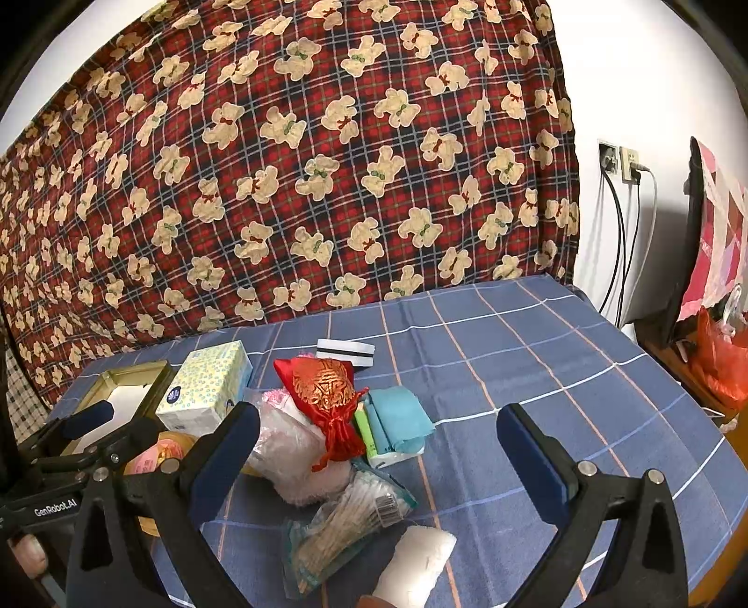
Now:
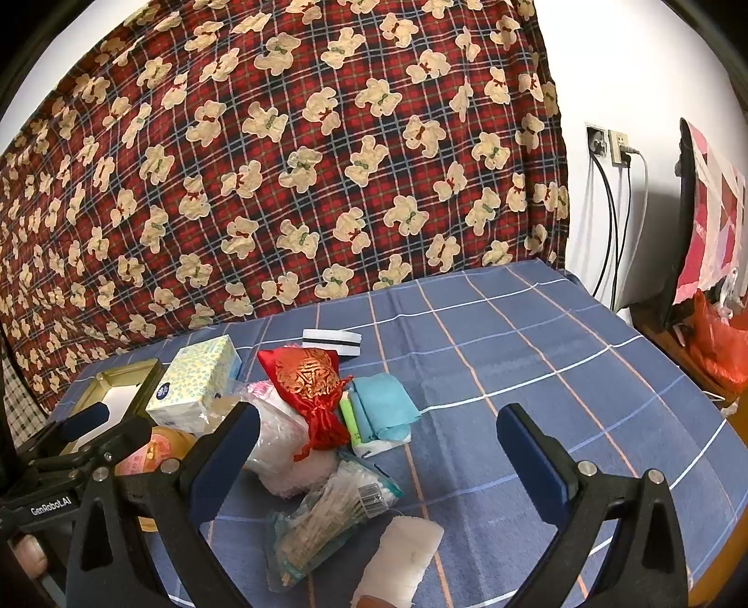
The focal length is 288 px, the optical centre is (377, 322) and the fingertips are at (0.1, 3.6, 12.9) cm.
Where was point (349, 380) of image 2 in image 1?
[365, 392]
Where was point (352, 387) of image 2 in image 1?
[367, 399]
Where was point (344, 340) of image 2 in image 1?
[358, 351]
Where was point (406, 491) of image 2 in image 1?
[419, 502]
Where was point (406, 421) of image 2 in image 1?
[421, 434]
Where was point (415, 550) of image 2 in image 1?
[429, 558]
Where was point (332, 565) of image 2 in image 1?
[346, 573]
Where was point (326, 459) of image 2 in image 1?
[342, 470]
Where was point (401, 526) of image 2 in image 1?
[416, 535]
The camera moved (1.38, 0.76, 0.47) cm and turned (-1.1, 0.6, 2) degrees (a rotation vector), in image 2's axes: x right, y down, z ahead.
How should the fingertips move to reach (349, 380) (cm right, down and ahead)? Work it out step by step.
Match in image 1: (365, 392)
Lens distortion: small
Corrected for the turn = (365, 392) rotated by (1.1, -0.6, -2) degrees = (364, 387)
Shift in x = 364 - 349 = 15 px
Pixels from centre = 364 - 377 = -13 px
Depth = (focal length * move right - pixels from centre * move ahead) / shift = (288 * 1.38 - (-13) * 0.47) / 15 = (397.44 - (-6.11)) / 15 = 403.55 / 15 = 26.9 cm
Right of the camera: about -2.7 cm
Down from the camera: about 5.6 cm
From the fingertips = (right, down, depth) - fingertips = (-2.7, 5.6, 26.9) - (0.1, 3.6, 12.9) = (-2.8, 2.0, 14.0) cm
Between the fingers? no
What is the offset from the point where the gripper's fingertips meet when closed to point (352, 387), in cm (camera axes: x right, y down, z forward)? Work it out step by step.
Match in image 1: (367, 399)
Lens distortion: small
Corrected for the turn = (367, 399) rotated by (1.1, -0.6, -2) degrees = (367, 393)
Shift in x = 367 - 352 = 15 px
Pixels from centre = 367 - 377 = -10 px
Depth = (focal length * move right - pixels from centre * move ahead) / shift = (288 * 1.38 - (-10) * 0.47) / 15 = (397.44 - (-4.7)) / 15 = 402.14 / 15 = 26.8 cm
Right of the camera: about -2.4 cm
Down from the camera: about 6.2 cm
From the fingertips = (right, down, depth) - fingertips = (-2.4, 6.2, 26.8) - (0.1, 3.6, 12.9) = (-2.5, 2.6, 13.9) cm
Between the fingers? no
